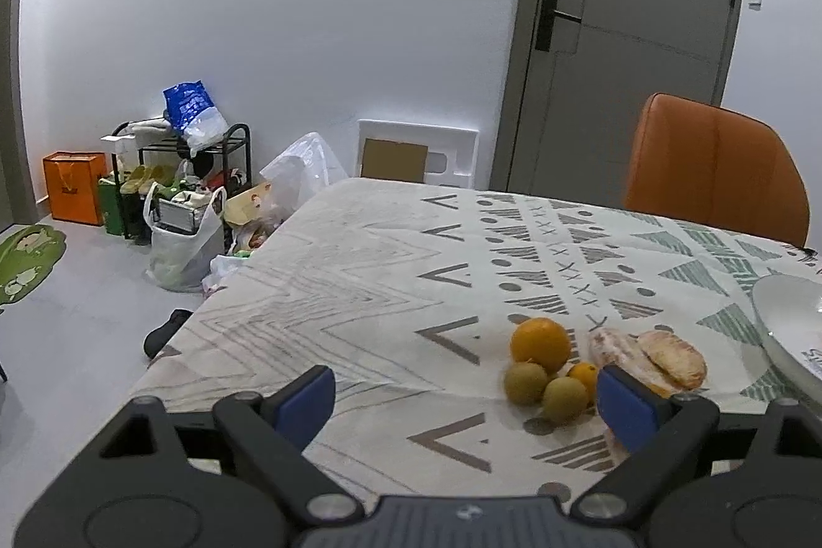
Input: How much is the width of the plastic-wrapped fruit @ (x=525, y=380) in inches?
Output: The true width of the plastic-wrapped fruit @ (x=525, y=380) is 1.0 in.
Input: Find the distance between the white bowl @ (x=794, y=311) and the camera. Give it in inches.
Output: The white bowl @ (x=794, y=311) has a depth from the camera of 15.1 in.
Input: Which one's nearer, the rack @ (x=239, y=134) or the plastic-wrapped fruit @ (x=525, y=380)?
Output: Between the rack @ (x=239, y=134) and the plastic-wrapped fruit @ (x=525, y=380), the one closer to the camera is the plastic-wrapped fruit.
